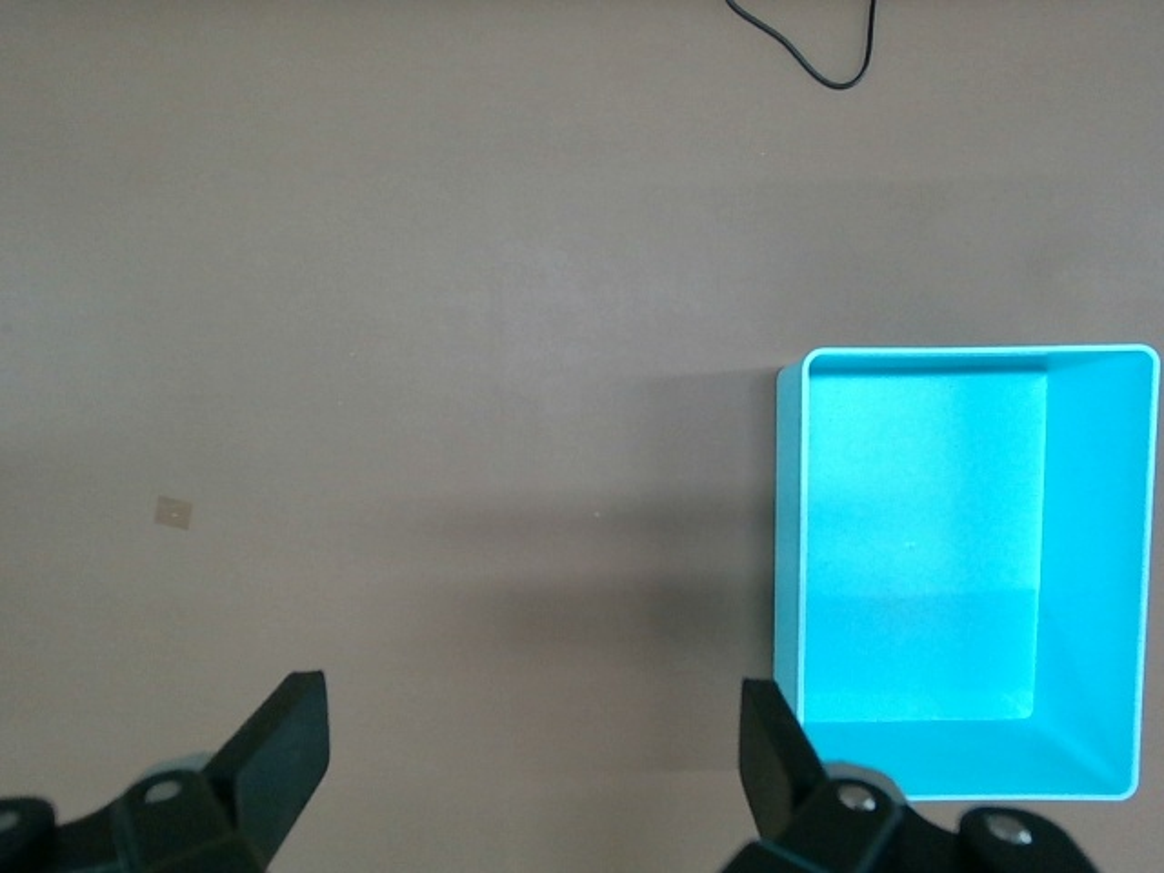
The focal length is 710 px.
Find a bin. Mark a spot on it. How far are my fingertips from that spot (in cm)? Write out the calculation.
Where the fingertips would meet: pixel (540, 695), depth ≈ 16.4 cm
Bin: pixel (1093, 564), depth ≈ 52.1 cm
Forward = object depth - fingertip depth = 52.1 - 16.4 = 35.7 cm
Right of the fingertips ≈ 39.0 cm
Down from the fingertips ≈ 3.4 cm
Straight-line distance = √(forward² + right² + down²) = √(35.7² + 39.0² + 3.4²) = 53.0 cm
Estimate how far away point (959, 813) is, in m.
0.60
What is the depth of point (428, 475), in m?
0.58
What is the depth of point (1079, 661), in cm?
53.6
